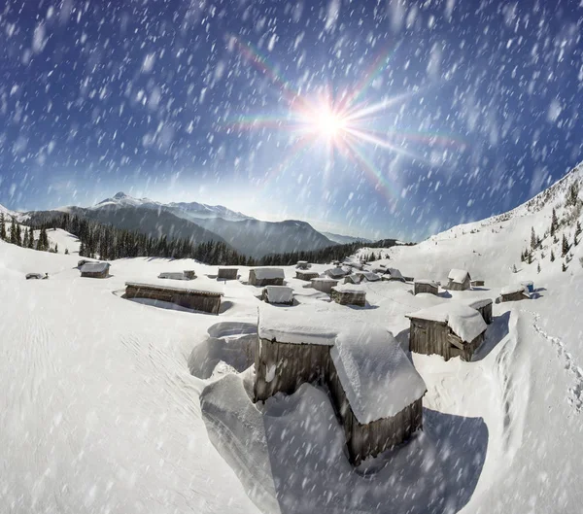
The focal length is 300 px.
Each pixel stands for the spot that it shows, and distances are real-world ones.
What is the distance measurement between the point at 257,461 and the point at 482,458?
6.02 meters

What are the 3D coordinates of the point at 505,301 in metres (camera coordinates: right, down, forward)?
(18.39, 3.84, 25.88)

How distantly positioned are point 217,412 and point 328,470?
3.36 m

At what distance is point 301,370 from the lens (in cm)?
963

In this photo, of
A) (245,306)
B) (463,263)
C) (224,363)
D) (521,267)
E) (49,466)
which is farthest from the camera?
(463,263)

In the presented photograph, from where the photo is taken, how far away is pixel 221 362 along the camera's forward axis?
1356 cm

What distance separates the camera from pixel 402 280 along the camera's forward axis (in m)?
53.1

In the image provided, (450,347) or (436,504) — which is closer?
(436,504)

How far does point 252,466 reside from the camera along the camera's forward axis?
709 centimetres

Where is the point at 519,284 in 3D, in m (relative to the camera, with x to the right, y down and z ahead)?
(20.65, 2.47, 27.33)

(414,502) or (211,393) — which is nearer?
(414,502)

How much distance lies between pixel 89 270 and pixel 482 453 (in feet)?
134

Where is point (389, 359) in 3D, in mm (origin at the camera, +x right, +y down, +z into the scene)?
(3006, 3141, 9281)

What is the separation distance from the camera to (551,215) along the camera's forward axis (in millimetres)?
63531

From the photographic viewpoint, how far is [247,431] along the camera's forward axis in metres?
8.01

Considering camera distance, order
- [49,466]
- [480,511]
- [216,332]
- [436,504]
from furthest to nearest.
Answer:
[216,332], [436,504], [480,511], [49,466]

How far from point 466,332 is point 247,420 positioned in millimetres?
11107

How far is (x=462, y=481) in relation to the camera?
25.2ft

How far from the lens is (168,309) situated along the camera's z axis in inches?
875

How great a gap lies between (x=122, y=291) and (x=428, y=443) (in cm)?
2561

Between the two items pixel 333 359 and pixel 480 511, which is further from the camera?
pixel 333 359

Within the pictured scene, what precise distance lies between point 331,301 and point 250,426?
27959 mm

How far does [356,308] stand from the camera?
31578 mm
